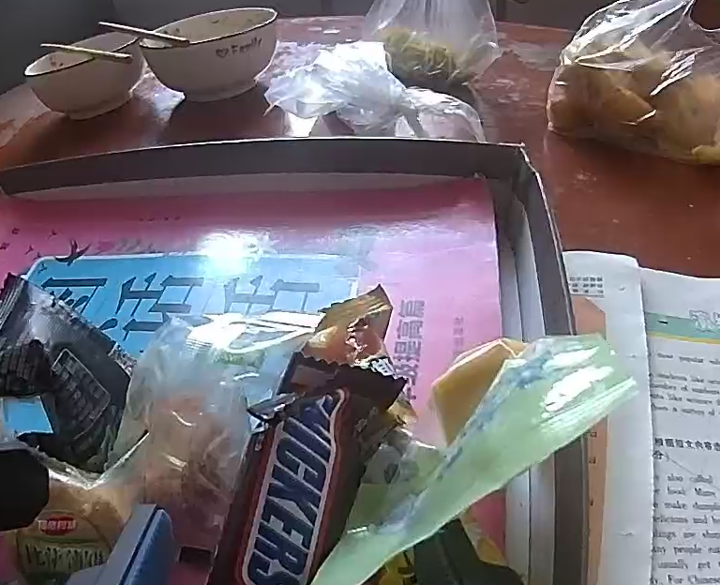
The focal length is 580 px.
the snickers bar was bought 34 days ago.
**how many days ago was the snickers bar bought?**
the snickers bar was bought 34 days ago.

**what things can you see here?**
bowls, chopsticks, plastic bags, wrapped snacks, a box, printed pages

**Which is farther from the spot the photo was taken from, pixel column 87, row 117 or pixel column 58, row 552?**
pixel column 87, row 117

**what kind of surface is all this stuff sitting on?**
it's on a shiny reddish-brown table.

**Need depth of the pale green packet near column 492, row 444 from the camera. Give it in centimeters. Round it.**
11 cm

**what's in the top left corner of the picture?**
two bowls with chopsticks on them

